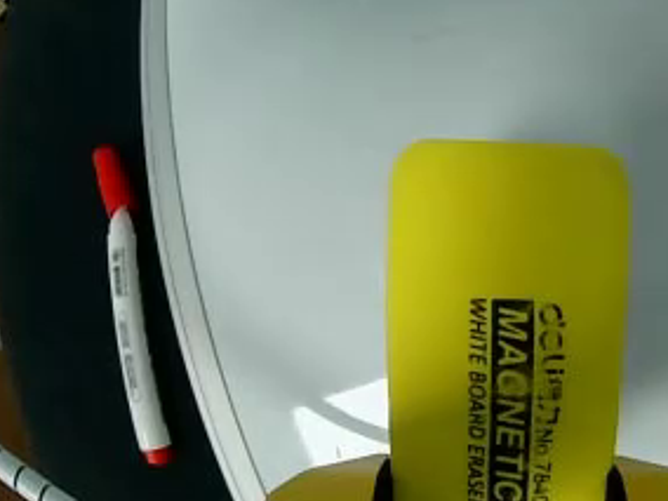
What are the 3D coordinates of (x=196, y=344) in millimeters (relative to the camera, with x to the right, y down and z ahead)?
(-61, 39, 207)

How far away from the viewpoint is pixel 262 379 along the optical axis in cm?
19.5

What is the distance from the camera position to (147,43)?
0.781 ft

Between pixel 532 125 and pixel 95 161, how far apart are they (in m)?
0.210

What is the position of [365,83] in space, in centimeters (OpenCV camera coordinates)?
(1.0, -6.6, 19.2)

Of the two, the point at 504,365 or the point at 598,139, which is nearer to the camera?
the point at 504,365

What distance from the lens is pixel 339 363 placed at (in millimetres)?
185

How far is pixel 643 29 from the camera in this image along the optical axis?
15.6 cm

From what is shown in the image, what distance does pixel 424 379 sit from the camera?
86mm

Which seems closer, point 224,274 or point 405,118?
point 405,118

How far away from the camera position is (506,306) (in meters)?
0.083

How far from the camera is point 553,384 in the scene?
80 millimetres

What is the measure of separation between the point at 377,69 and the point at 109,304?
16.8 cm

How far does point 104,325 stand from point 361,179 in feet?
0.495

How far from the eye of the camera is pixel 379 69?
0.190 m

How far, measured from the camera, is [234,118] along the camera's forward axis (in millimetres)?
211

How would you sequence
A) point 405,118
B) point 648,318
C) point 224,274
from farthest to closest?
point 224,274, point 405,118, point 648,318

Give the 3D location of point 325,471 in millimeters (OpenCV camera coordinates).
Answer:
(-4, 43, 92)

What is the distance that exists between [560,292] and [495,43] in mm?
132

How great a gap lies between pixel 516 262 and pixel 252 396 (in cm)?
14.3

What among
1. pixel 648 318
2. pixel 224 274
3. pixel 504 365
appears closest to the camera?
pixel 504 365

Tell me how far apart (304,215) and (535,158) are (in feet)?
0.397

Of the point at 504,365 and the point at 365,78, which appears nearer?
the point at 504,365
